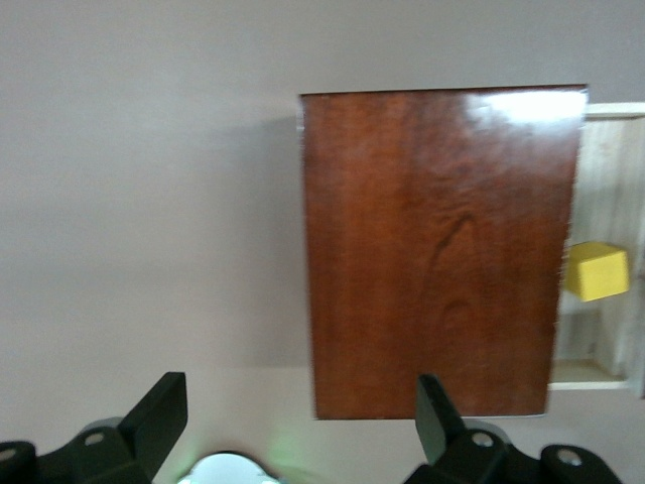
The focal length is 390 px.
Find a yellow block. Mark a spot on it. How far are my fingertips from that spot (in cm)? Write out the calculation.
Where the fingertips would meet: pixel (301, 394), depth ~ 16.4 cm
Yellow block: pixel (597, 267), depth ~ 42.0 cm
Ahead = object depth - fingertip depth = 42.0 - 16.4 = 25.6 cm
Right of the fingertips ~ 30.5 cm
Down from the fingertips ~ -3.9 cm
Straight-line distance = sqrt(ahead**2 + right**2 + down**2) = sqrt(25.6**2 + 30.5**2 + (-3.9)**2) = 40.0 cm
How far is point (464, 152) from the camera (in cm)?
35.9
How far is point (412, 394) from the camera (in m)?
0.424
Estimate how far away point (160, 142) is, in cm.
57.3
